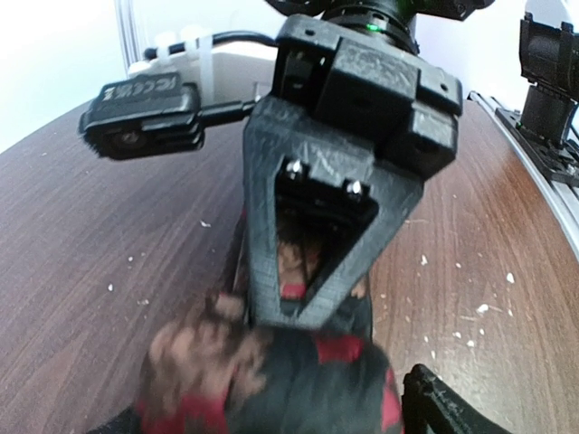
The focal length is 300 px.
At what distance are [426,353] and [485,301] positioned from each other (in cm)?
4.7

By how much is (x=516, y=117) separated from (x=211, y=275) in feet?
1.40

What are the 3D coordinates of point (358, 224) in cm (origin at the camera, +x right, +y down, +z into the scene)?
(2.2, -0.1, 11.0)

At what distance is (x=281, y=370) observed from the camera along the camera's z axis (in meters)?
0.06

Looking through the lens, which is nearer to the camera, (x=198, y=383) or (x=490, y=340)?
(x=198, y=383)

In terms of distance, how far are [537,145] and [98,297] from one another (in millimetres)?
416

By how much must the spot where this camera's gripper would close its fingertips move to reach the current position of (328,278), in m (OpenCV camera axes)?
(0.009, -0.036, 0.007)

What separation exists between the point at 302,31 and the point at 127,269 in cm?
14.4

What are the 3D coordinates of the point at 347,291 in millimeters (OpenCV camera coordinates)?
(17, 22, 100)

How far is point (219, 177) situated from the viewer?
0.22m

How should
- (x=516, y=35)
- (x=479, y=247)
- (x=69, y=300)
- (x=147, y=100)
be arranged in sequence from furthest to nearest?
(x=516, y=35)
(x=479, y=247)
(x=69, y=300)
(x=147, y=100)

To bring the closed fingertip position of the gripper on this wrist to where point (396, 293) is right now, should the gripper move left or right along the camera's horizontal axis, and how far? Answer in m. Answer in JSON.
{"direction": "right", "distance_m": 0.046}

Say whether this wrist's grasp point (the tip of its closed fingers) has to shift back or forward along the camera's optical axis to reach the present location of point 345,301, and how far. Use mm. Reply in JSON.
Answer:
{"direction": "forward", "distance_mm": 18}

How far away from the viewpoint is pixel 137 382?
0.332 feet

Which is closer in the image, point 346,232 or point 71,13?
point 346,232

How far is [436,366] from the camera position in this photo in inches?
4.20

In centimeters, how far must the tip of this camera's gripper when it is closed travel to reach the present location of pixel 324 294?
3.2

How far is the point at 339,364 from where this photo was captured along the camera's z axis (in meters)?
0.06

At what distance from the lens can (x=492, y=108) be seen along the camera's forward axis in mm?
389

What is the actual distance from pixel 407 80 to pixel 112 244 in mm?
176

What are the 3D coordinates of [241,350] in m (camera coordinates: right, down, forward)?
(-0.013, 0.029, 0.068)

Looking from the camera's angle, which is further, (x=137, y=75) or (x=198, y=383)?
(x=137, y=75)

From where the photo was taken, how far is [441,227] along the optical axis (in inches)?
6.85

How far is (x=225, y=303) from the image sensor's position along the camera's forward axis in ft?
0.34

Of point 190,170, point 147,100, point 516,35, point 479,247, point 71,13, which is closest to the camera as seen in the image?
point 147,100

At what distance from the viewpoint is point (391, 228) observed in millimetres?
99

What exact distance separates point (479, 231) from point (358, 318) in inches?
4.49
